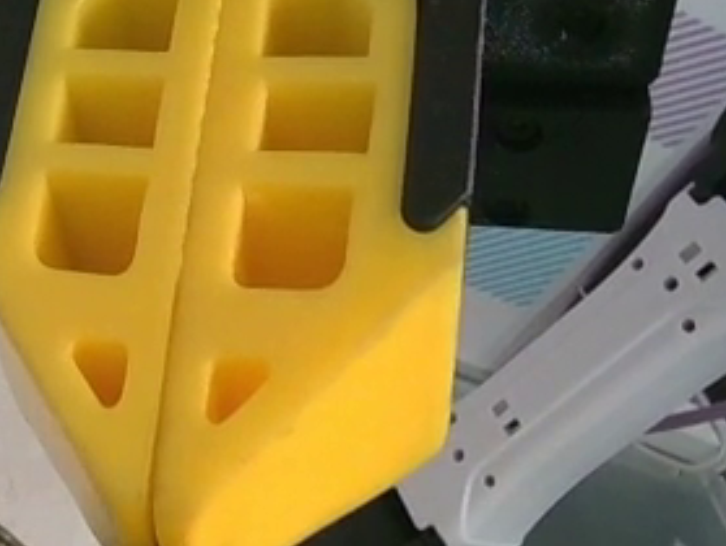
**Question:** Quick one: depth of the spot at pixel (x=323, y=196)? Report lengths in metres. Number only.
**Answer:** 0.094

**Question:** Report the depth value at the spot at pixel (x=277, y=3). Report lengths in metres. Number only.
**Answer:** 0.102

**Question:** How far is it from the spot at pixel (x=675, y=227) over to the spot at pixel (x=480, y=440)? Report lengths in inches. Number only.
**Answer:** 5.1

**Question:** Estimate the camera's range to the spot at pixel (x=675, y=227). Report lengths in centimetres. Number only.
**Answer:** 46.2

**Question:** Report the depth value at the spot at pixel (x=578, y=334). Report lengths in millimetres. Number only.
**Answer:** 484

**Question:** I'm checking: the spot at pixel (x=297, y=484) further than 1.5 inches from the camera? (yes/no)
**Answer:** yes

